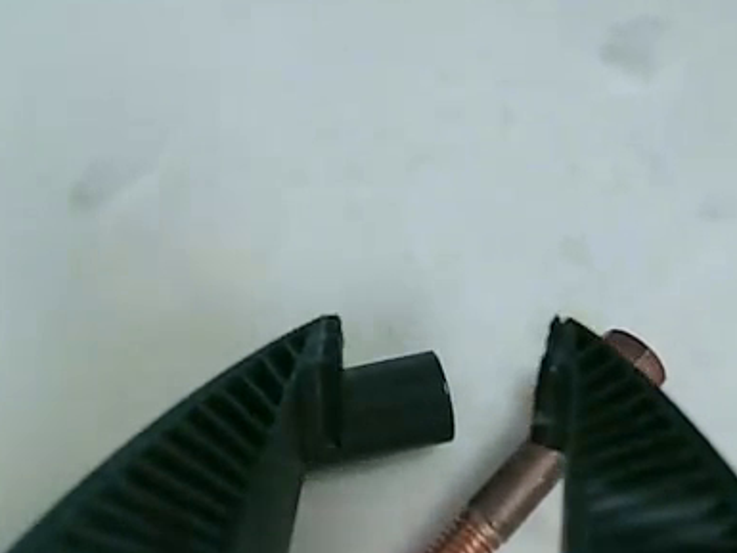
Input: Estimate how far from the lens the spot at pixel 311,154 is.
Output: 8.4 inches
Input: Checking: how far is the spot at pixel 707,416 from my camera right now?
Output: 7.0 inches
Input: Quick one: depth of the white tabletop seen at 146,8?
Output: 9.5 inches
Input: Which object, the spot at pixel 119,538 or the spot at pixel 265,255, has more distance to the camera?
Output: the spot at pixel 265,255
Input: Now determine: the black sleeve seen at 397,408 or the spot at pixel 548,66, which is farther from the camera?
Output: the spot at pixel 548,66
